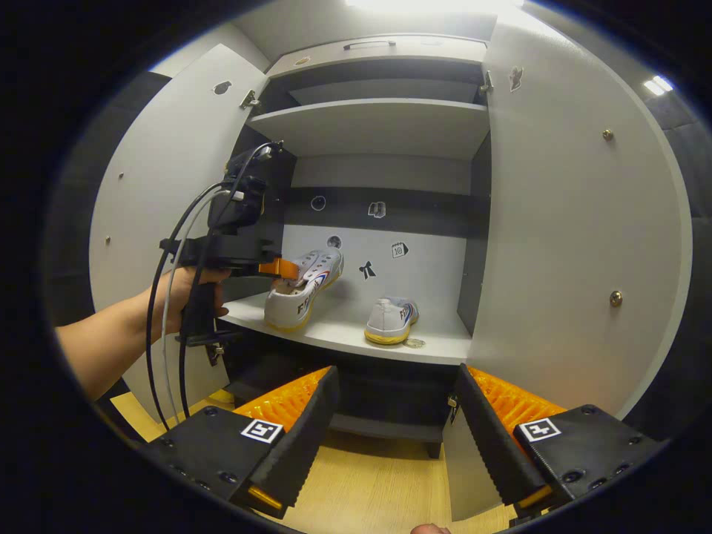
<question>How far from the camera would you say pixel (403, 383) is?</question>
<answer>Approx. 0.47 metres</answer>
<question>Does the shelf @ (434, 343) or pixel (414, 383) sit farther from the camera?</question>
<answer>Pixel (414, 383)</answer>
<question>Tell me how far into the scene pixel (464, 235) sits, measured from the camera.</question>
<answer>Approx. 0.53 metres</answer>
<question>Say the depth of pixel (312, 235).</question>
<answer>Approx. 0.63 metres</answer>
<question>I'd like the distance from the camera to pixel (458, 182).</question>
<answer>Approx. 0.52 metres</answer>
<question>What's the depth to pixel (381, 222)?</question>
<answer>Approx. 0.58 metres</answer>
